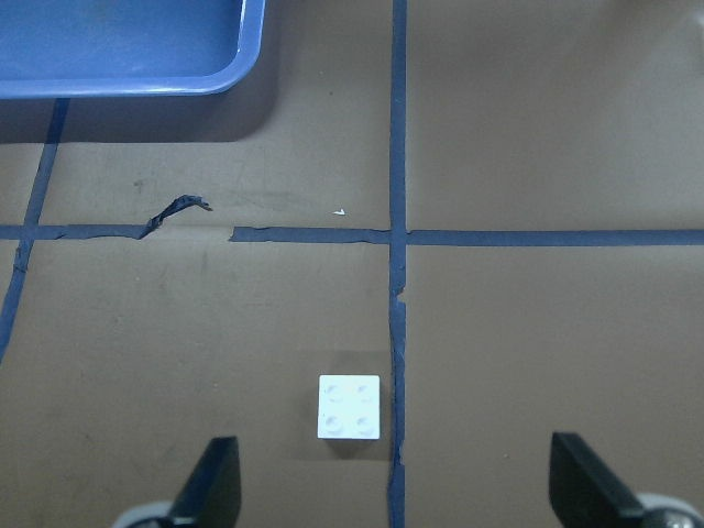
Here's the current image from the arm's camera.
sideways + vertical offset from gripper axis to the blue tray at (64, 48)
Answer in inches. 9.0 inches to the left, 7.6 inches up
From the tips of the fingers, how far forward along the approach axis is the blue tray at (64, 48)? Answer in inches. 9.4 inches
